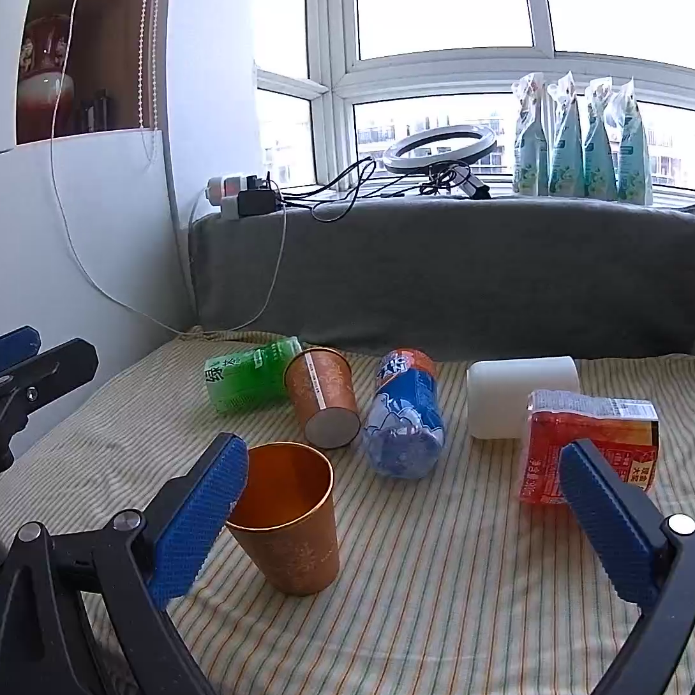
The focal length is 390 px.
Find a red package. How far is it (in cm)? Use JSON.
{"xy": [600, 433], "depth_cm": 23.7}
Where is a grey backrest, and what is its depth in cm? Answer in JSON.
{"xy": [456, 272], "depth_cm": 53.1}
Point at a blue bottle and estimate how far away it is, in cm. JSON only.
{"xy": [405, 422], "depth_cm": 30.1}
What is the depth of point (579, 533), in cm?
24.2
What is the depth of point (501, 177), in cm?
119.2
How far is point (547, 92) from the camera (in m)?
0.567
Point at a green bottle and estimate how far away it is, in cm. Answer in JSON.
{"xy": [249, 374], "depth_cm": 42.4}
